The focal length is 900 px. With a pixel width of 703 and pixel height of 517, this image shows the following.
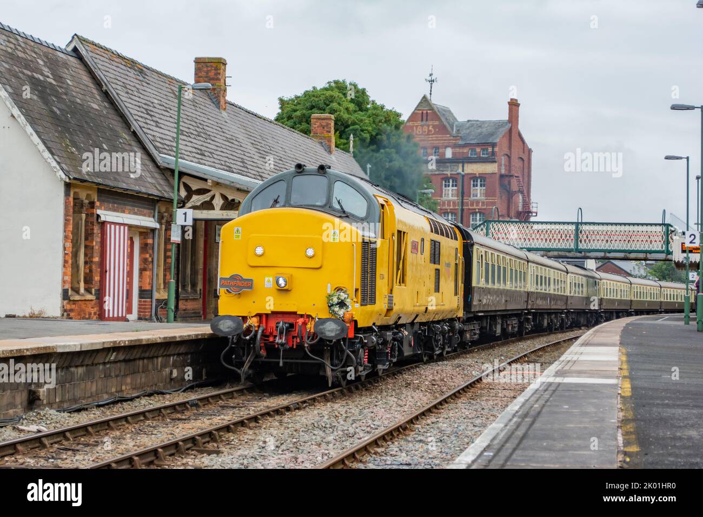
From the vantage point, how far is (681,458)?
823cm

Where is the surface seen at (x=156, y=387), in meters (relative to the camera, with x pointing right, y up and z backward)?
(-3.11, -2.05, -14.36)

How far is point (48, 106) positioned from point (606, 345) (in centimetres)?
1583

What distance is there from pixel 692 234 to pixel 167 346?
2486 cm

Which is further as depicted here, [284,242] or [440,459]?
[284,242]

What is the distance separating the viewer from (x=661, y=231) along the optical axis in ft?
176

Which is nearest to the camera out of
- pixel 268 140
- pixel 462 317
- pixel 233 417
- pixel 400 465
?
pixel 400 465

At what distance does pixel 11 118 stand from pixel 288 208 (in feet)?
33.7

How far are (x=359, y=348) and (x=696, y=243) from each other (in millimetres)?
23162

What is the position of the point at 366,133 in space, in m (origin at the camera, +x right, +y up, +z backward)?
(0.81, 6.84, -49.28)

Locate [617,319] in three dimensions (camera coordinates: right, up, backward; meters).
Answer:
(17.08, -3.91, -57.97)

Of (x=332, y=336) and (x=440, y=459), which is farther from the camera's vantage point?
(x=332, y=336)

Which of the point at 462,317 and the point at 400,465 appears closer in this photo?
the point at 400,465

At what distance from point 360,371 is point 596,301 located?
130ft

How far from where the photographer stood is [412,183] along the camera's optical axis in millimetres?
52906

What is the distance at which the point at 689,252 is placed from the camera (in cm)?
3822

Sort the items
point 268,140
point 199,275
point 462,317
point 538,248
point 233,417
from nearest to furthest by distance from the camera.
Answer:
point 233,417, point 462,317, point 199,275, point 268,140, point 538,248

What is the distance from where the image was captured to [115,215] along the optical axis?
74.6ft

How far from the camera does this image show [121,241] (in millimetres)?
23094

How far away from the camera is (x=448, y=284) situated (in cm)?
1948

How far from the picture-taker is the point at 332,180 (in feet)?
48.1

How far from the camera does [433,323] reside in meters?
19.3

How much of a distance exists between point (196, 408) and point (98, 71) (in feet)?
51.4
